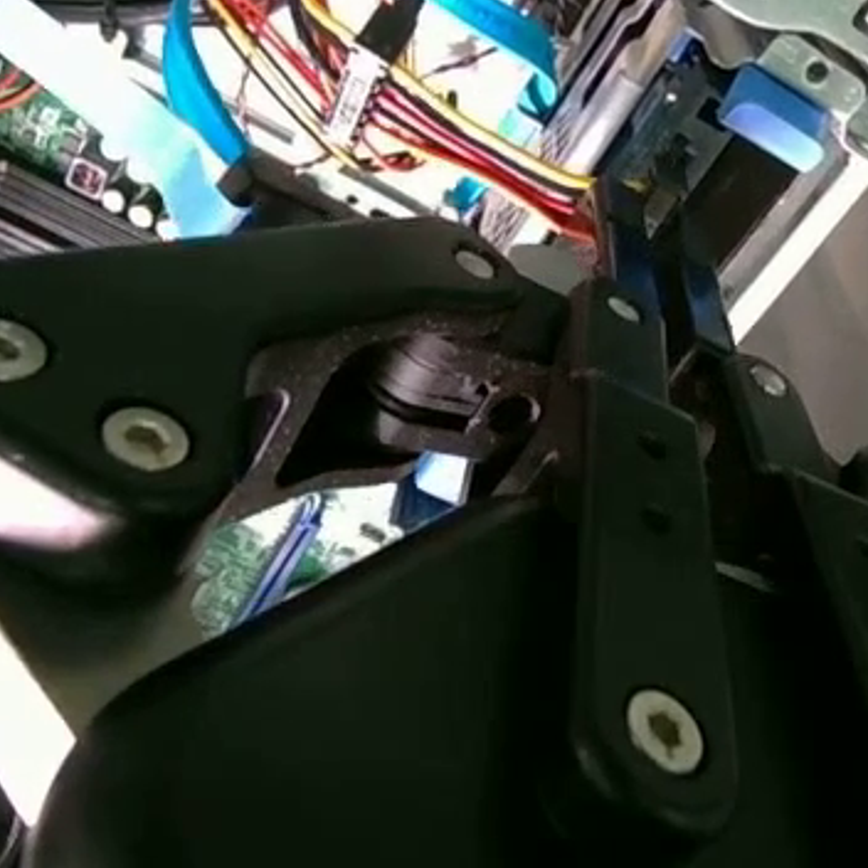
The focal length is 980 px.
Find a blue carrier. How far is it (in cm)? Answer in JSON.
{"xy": [765, 126], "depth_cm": 15.1}
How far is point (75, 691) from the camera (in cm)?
6.3
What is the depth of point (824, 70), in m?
0.151
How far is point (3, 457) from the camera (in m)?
0.062
